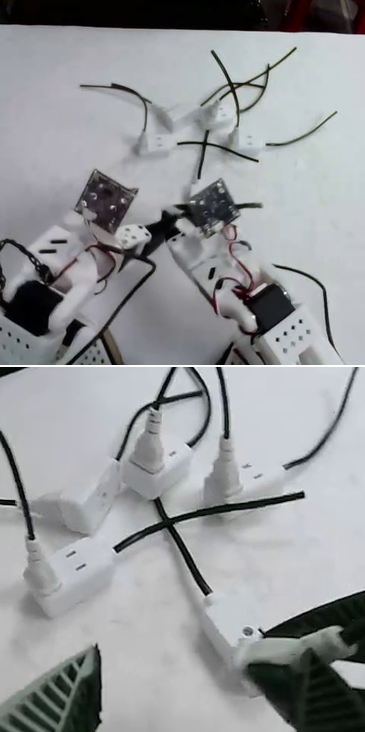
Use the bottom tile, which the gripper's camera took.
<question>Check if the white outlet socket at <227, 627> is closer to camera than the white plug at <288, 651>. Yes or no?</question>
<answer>No.</answer>
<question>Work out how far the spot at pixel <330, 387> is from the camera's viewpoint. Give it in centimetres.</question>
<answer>It's 41.6 cm away.</answer>
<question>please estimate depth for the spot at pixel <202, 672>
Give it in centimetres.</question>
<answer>Approximately 26.7 cm.</answer>
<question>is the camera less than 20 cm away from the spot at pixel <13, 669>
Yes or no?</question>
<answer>No.</answer>
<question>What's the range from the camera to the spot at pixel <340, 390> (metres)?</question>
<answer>Roughly 0.414 m from the viewpoint.</answer>
